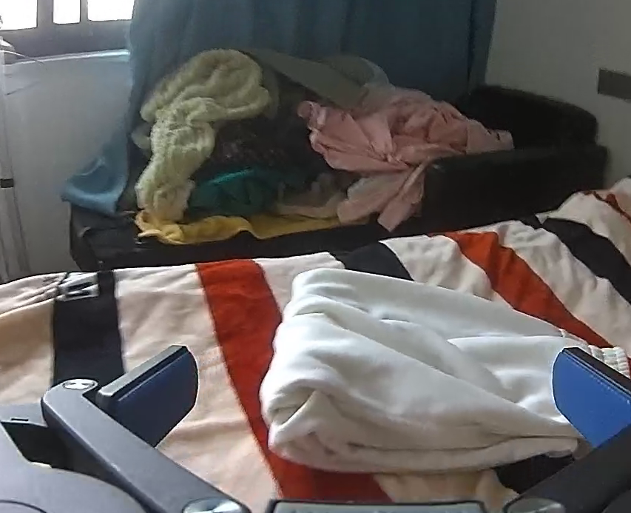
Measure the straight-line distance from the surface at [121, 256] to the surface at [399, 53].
1.25 m
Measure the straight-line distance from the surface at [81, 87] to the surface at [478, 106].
1.47 m
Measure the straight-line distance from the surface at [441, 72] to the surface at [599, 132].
0.68 m
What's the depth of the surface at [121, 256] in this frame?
1.36 m
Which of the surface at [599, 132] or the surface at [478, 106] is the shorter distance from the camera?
the surface at [599, 132]
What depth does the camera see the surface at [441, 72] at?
2.05 m
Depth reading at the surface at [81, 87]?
1.58 m
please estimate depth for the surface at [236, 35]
1.65 m
